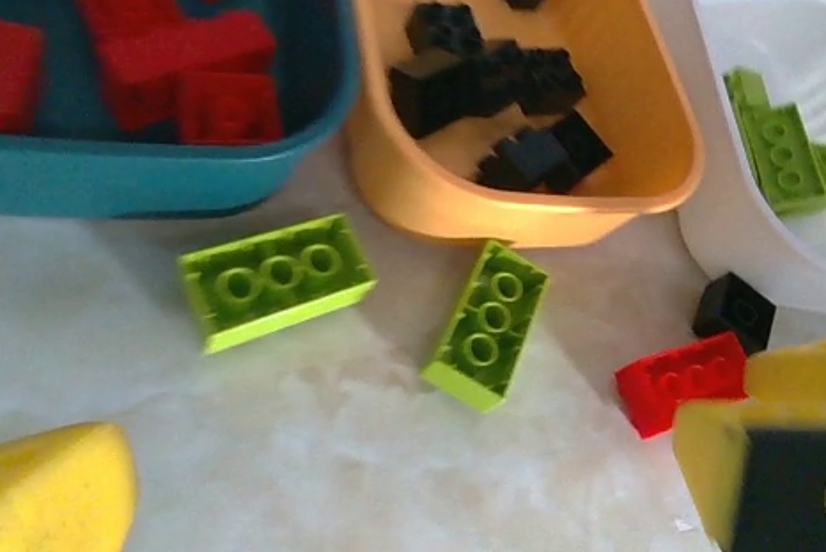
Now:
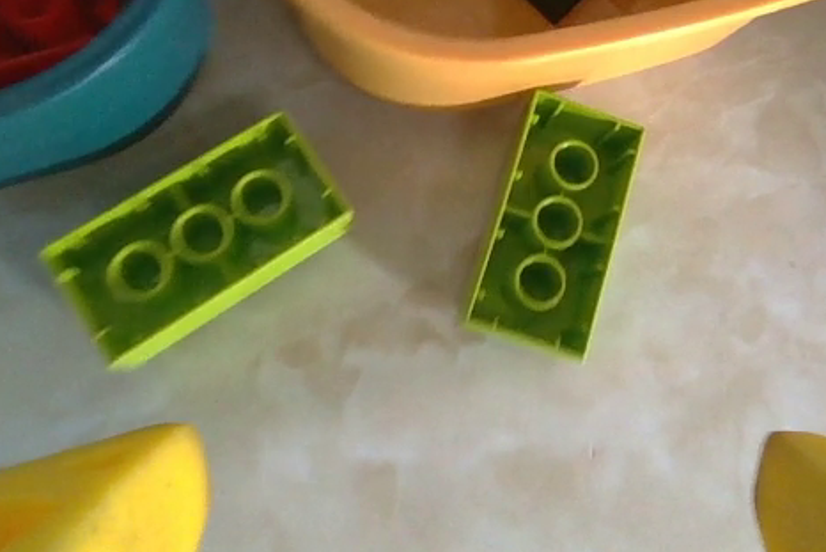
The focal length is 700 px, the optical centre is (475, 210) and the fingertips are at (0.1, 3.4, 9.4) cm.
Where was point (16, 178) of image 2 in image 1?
[164, 213]
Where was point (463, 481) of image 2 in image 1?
[407, 484]
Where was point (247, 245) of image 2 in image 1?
[306, 286]
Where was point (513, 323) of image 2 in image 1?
[464, 370]
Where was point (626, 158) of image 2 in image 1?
[537, 290]
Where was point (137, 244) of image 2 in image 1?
[239, 268]
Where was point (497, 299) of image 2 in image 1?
[456, 353]
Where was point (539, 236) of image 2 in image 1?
[483, 323]
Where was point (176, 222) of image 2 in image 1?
[264, 262]
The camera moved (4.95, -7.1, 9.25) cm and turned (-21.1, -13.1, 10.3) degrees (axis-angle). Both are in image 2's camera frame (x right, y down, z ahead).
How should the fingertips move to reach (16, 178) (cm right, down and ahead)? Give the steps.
Match in image 1: (164, 213)
Lens distortion: small
Without the rotation = (164, 213) rotated by (21.1, 13.1, -10.3) degrees = (313, -4)
Parallax in x = 313 - 16 = 297 px
Pixels from centre = 313 - 475 = -162 px
Depth = (focal length * move right - pixels from centre * move ahead) / parallax = (700 * 4.95 - (-162) * 9.25) / 297 = (3465 - (-1498.5)) / 297 = 4963.5 / 297 = 16.7 cm
Right of the camera ~ -11.1 cm
Down from the camera ~ -0.8 cm
Offset = (right, down, depth) - fingertips = (-11.1, -0.8, 16.7) - (0.1, 3.4, 9.4) = (-11.2, -4.2, 7.3) cm
Between the fingers? no
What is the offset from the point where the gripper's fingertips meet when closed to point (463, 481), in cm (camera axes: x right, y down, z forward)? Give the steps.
Match in image 1: (407, 484)
Lens distortion: small
Without the rotation = (407, 484) rotated by (21.1, 13.1, -10.3) degrees = (593, 208)
Parallax in y = 208 - 481 = -273 px
Pixels from centre = 208 - 210 = -2 px
Depth = (focal length * move down - pixels from centre * move ahead) / parallax = (700 * (-7.1) - (-2) * 9.25) / (-273) = (-4970 - (-18.5)) / (-273) = -4951.5 / (-273) = 18.1 cm
Right of the camera = (x - centre x) * depth / focal length = (463 - 475) * 18.1 / 700 = -0.3 cm
Down from the camera = (y - centre y) * depth / focal length = (481 - 210) * 18.1 / 700 = 7.0 cm
Offset = (right, down, depth) - fingertips = (-0.3, 7.0, 18.1) - (0.1, 3.4, 9.4) = (-0.4, 3.6, 8.7) cm
Between the fingers? no
